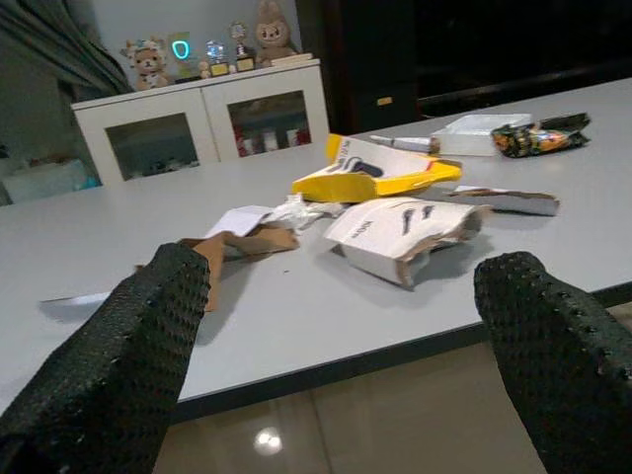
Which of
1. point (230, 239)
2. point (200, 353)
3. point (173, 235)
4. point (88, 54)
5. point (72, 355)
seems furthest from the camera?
point (88, 54)

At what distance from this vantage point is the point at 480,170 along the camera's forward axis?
0.51 meters

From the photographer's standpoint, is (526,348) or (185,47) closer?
(526,348)

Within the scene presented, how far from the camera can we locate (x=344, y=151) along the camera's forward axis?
20.70 inches

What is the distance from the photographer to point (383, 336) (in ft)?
0.80

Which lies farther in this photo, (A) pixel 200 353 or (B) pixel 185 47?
(B) pixel 185 47

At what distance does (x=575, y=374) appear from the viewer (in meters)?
0.07

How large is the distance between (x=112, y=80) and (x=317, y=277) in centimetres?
137.2

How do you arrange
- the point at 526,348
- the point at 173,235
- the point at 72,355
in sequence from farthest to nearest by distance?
the point at 173,235, the point at 526,348, the point at 72,355

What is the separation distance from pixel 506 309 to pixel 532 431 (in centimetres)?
2.4

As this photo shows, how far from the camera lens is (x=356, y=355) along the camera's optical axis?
0.23m

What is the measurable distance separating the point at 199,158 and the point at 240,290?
98.8 cm

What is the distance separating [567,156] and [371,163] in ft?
0.81

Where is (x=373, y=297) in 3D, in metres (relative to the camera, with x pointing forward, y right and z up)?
(0.284, 0.041, -0.045)

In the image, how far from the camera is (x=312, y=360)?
23.4 centimetres

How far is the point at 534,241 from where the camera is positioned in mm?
319

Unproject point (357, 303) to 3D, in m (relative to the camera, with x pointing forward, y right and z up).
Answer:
(0.281, 0.029, -0.049)

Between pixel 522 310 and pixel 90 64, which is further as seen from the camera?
pixel 90 64

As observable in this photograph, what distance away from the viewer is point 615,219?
1.076 feet

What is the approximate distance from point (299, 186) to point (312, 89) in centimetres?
81.1

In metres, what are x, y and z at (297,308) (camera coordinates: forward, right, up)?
(0.288, -0.013, -0.054)

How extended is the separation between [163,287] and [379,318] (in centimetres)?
20.5

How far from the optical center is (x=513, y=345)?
8.5 cm
